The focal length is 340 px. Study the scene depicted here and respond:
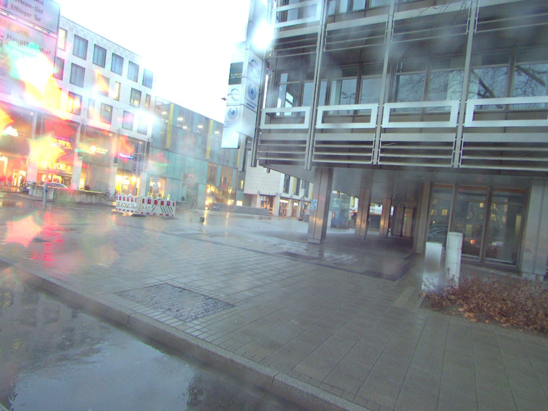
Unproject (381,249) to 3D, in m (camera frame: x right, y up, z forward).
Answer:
(4.62, -1.84, 14.41)

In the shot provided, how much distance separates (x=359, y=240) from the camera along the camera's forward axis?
61.8ft

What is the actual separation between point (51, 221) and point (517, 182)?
1666cm

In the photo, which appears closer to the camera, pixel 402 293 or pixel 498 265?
pixel 402 293

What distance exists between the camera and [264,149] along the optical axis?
15127 millimetres

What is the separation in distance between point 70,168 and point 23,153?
690 centimetres

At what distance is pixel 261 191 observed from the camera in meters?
77.6

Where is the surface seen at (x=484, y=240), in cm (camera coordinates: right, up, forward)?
(852, -136, 1362)

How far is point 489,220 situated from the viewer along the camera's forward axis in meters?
13.5

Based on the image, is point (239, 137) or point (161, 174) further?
point (161, 174)

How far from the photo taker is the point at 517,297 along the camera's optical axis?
21.2 ft

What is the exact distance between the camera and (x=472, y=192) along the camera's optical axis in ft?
46.4

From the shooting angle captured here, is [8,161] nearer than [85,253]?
No

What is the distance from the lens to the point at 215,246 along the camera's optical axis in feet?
33.7

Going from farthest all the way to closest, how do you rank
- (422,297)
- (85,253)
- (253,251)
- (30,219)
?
(30,219), (253,251), (85,253), (422,297)

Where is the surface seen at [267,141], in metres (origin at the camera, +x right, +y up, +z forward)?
(-0.27, 2.70, 14.92)

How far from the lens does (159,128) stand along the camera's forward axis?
59.0 meters

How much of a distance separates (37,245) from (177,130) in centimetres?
5772

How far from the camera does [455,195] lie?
14095 mm

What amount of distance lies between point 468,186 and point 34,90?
15883mm

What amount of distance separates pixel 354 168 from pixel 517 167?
523cm

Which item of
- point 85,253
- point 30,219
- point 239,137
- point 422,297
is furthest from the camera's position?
point 239,137

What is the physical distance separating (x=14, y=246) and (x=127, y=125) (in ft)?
157
